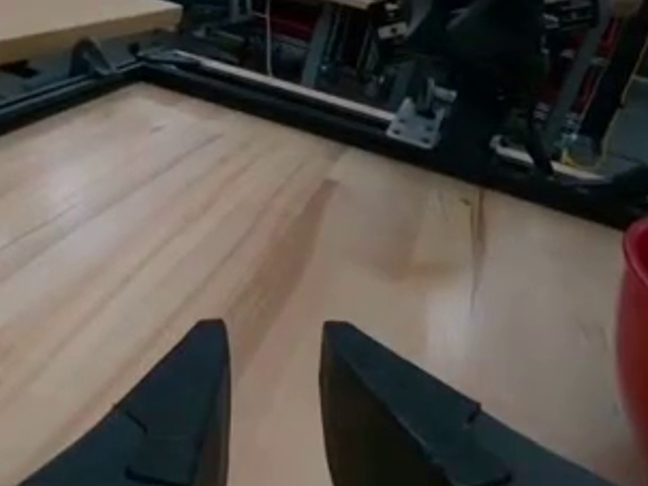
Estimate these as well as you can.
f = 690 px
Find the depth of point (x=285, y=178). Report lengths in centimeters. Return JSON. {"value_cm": 61}
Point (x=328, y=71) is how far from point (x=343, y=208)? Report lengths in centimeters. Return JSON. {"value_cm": 282}
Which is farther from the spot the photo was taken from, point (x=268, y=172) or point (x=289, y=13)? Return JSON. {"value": "point (x=289, y=13)"}
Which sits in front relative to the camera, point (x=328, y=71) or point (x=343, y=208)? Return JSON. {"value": "point (x=343, y=208)"}
